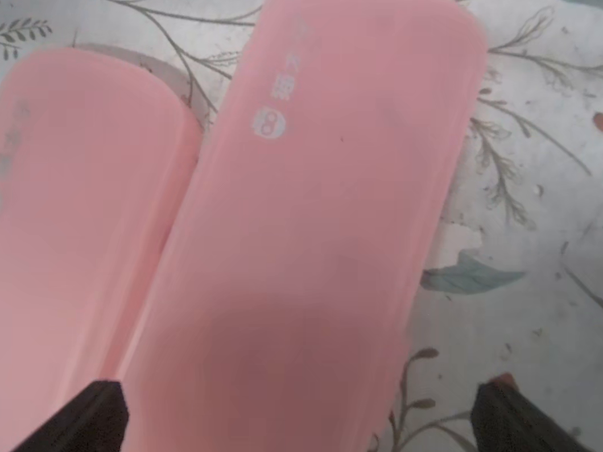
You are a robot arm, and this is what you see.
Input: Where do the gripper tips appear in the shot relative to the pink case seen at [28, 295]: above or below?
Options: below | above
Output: below
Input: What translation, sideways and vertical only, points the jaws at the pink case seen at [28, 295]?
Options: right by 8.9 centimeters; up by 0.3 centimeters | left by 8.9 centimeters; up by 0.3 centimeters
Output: left by 8.9 centimeters; up by 0.3 centimeters
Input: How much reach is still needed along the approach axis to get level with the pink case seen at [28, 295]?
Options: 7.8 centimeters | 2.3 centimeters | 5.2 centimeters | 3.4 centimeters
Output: 3.4 centimeters
